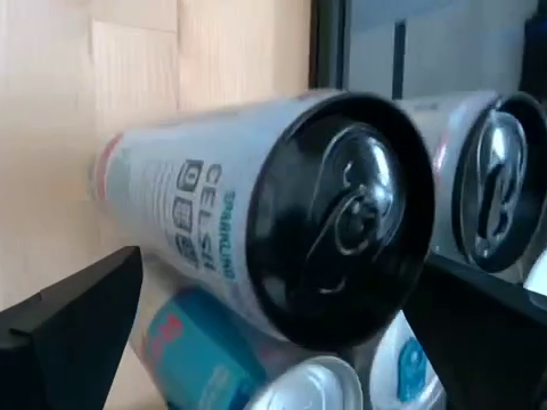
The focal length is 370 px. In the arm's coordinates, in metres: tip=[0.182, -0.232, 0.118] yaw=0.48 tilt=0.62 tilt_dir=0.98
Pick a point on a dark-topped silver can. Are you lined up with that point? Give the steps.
Dark-topped silver can: at (323, 229)
Spot straight below the gripper: (263, 270)
Error right in the picture ≈ 0.004 m
Error up in the picture ≈ 0.014 m
Picture right, in the arm's axes = (cos(yaw), sin(yaw)) = (cos(0.48), sin(0.48)) = (0.887, 0.462)
Picture up, in the arm's axes = (-sin(yaw), cos(yaw)) = (-0.462, 0.887)
Move = error right × picture right + error up × picture up = 0.004 × (0.887, 0.462) + 0.014 × (-0.462, 0.887) = (-0.003, 0.014) m
Goal = tip + move = (0.182, -0.232) + (-0.003, 0.014) = (0.179, -0.218) m
Length of the move = √((-0.003)² + 0.014²) = 0.014 m
Lined up (within 0.02 m)? 0.014 < 0.02, so yes
